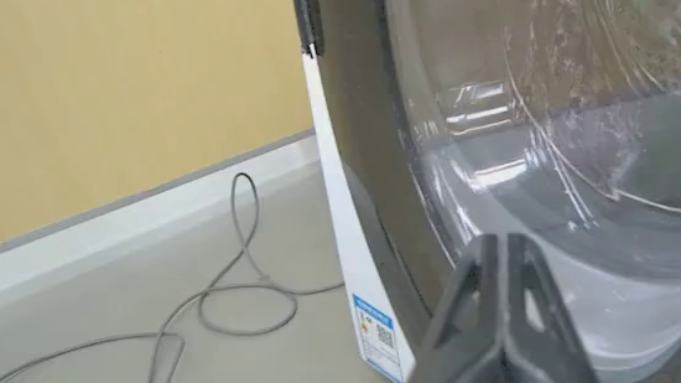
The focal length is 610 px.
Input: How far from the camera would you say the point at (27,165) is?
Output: 104.5 cm
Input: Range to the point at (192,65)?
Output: 112.5 cm
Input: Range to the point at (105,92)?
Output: 106.6 cm
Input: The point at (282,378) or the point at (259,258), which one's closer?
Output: The point at (282,378)
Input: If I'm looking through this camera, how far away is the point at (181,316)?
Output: 96.3 cm
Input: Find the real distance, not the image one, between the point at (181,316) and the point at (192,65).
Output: 43.0 cm
